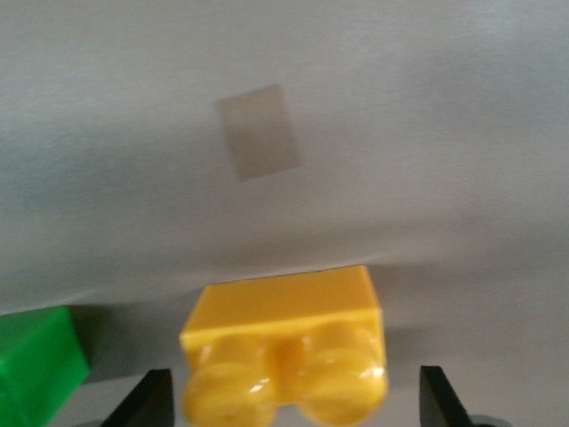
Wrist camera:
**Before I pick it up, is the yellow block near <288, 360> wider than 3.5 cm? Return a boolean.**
True

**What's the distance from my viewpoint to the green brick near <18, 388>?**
13.3 cm

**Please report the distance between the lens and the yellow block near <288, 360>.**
13.2 cm

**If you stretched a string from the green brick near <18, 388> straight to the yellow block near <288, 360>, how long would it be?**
8.5 cm

